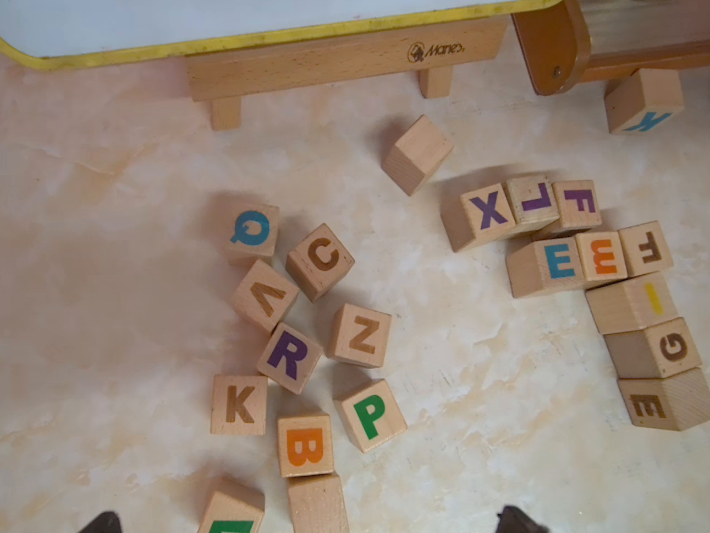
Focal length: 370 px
One person says the orange-lettered block located at (304, 432) is left of the cube located at (422, 148) in the camera view; another says right. Which word did the mistaken person use: left or right?
Right
Which way in the image should the cube located at (422, 148) be dragged so it ends up nearer the orange-lettered block located at (304, 432), right or left?
Left
